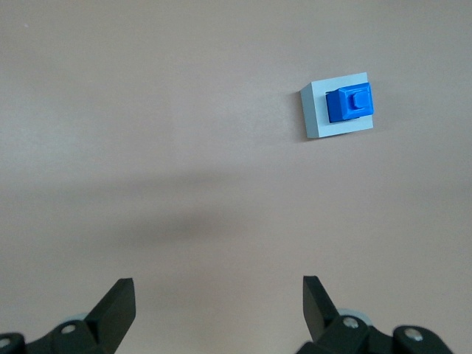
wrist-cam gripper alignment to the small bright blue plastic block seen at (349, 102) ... Right by 17 cm, up by 13 cm.
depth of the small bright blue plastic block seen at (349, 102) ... 42 cm.
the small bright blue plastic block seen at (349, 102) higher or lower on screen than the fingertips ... Higher.
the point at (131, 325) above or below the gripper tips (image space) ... Below.
